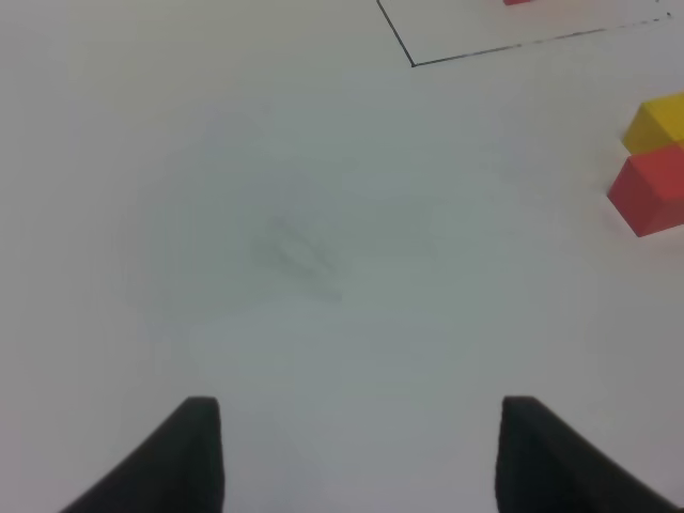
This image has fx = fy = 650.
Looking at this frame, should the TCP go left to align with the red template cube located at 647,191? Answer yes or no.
no
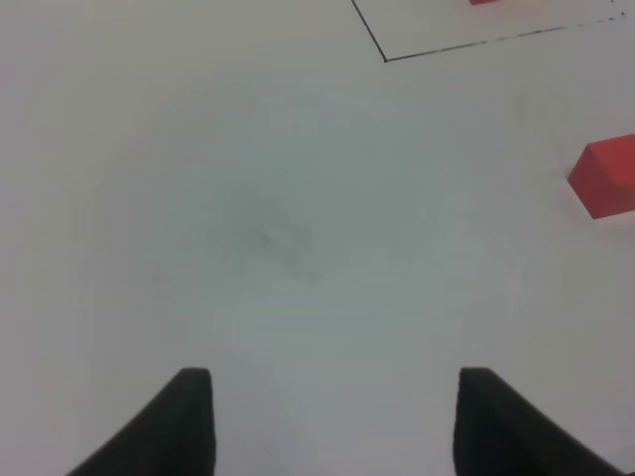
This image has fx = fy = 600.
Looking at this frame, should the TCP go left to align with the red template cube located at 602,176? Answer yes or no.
no
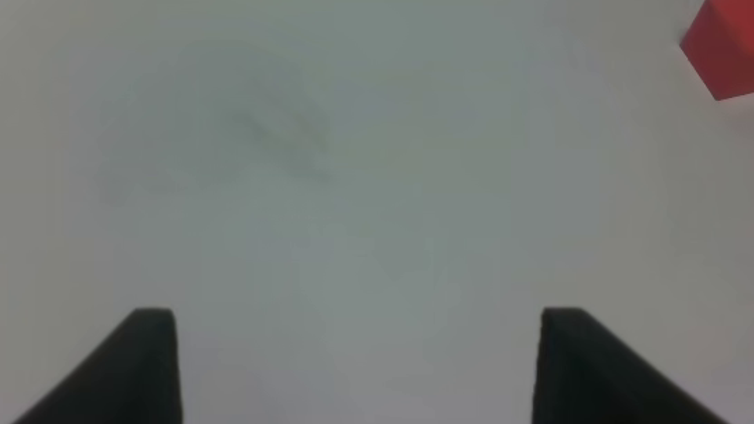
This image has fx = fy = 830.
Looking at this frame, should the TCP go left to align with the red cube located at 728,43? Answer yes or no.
no
